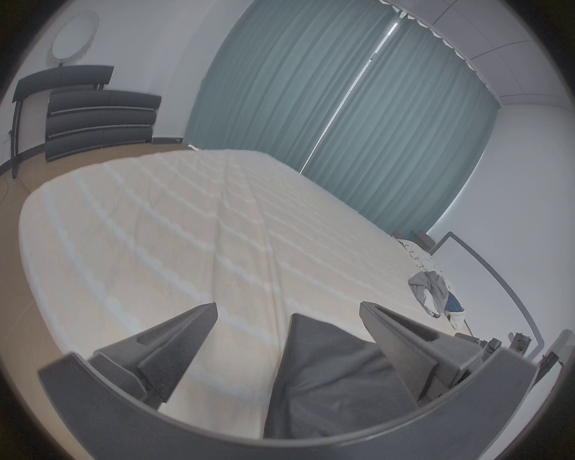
- distance camera the spot at 321,336
I need it in inches. Roughly is fine. Number only.
= 8
- Which is the closer of the two, the spot at 231,211 or the spot at 272,265?
= spot at 272,265
- Could you check if the spot at 407,308 is closer to the camera than 8.7in? Answer yes or no.
= no
- Who is nearer to the camera, the spot at 214,200 or the spot at 195,210?
= spot at 195,210
- is the camera less than 80in away from the spot at 359,164
Answer yes or no.
= yes
- Checking: how far is the spot at 231,211 from the spot at 272,265 in inches? Roughly is fine. Number only.
= 6
- Let me check the distance from the spot at 195,210 to the spot at 407,308. I need it in inches. Roughly is fine. Number only.
= 27
